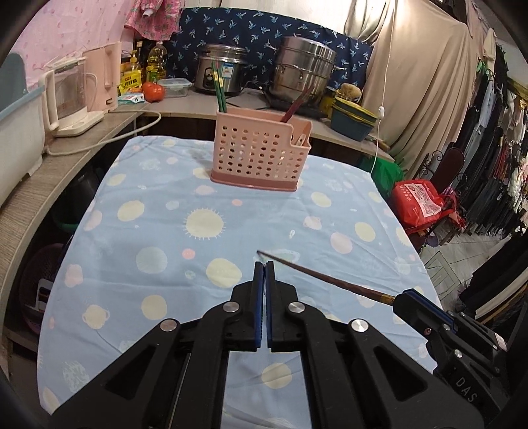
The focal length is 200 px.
Which horizontal direction in the camera image points from the tomato at (152, 91) toward the rice cooker: left or right?
Answer:
right
If a scanner read the photo column by column starting from the right, which would it reach first: the tomato at (152, 91) or the rice cooker?
Answer:
the rice cooker
To get the red bag at (421, 203) more centred, should the arm rotate the camera a bit left?
Answer:
no
